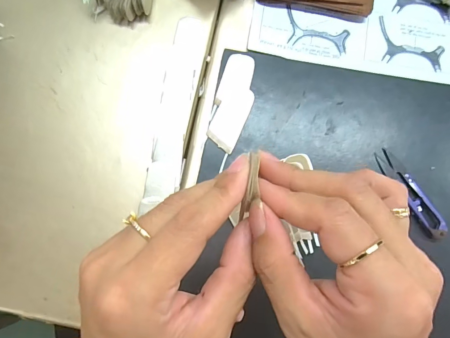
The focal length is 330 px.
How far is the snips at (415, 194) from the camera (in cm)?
33.8
